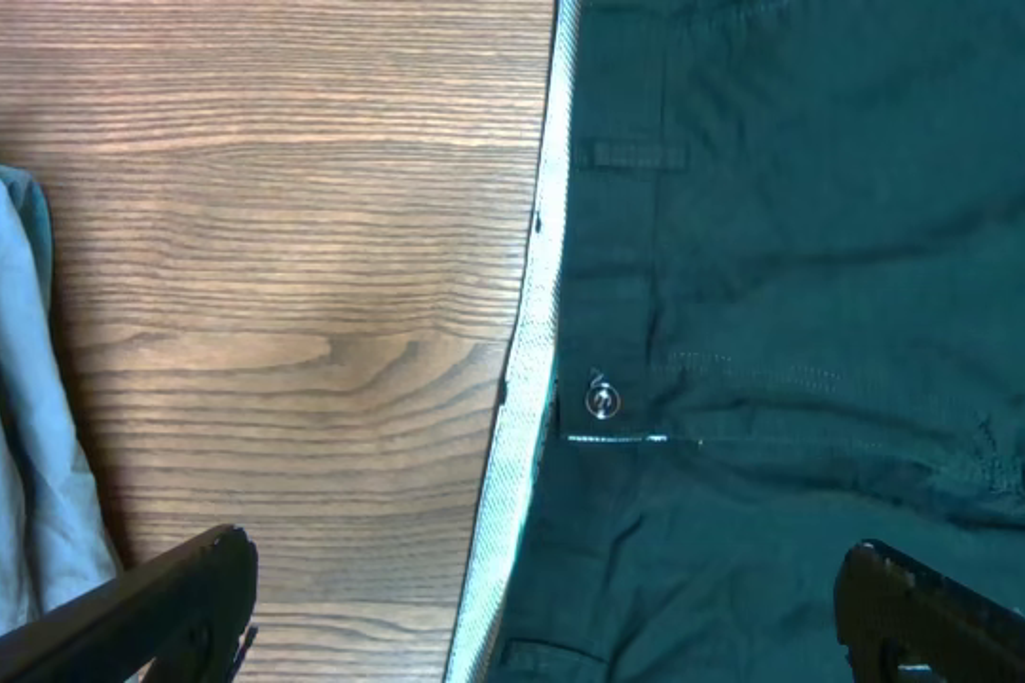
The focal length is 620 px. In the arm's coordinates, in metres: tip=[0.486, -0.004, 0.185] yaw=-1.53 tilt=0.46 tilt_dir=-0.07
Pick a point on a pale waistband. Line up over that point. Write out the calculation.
Pale waistband: pixel (521, 418)
Spot straight below the gripper: (525, 417)
Error right in the picture ≈ -0.002 m
Error up in the picture ≈ 0.000 m
Picture right, in the arm's axes = (cos(yaw), sin(yaw)) = (cos(-1.53), sin(-1.53)) = (0.041, -0.999)
Picture up, in the arm's axes = (-sin(yaw), cos(yaw)) = (0.999, 0.041)
Move = error right × picture right + error up × picture up = -0.002 × (0.041, -0.999) + 0.000 × (0.999, 0.041) = (0.000, 0.002) m
Target = tip + move = (0.486, -0.004) + (0.000, 0.002) = (0.486, -0.002) m
Distance to move = √(0.000² + 0.002²) = 0.002 m
Lined up before moving (within 0.02 m)? 0.002 < 0.02, so yes
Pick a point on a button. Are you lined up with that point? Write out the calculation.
Button: pixel (602, 399)
Spot straight below the gripper: (525, 417)
Error right in the picture ≈ 0.035 m
Error up in the picture ≈ 0.009 m
Picture right, in the arm's axes = (cos(yaw), sin(yaw)) = (cos(-1.53), sin(-1.53)) = (0.041, -0.999)
Picture up, in the arm's axes = (-sin(yaw), cos(yaw)) = (0.999, 0.041)
Move = error right × picture right + error up × picture up = 0.035 × (0.041, -0.999) + 0.009 × (0.999, 0.041) = (0.010, -0.035) m
Target = tip + move = (0.486, -0.004) + (0.010, -0.035) = (0.496, -0.039) m
Distance to move = √(0.010² + (-0.035)²) = 0.036 m
Lined up (within 0.02 m)? 0.036 ≥ 0.02, so no
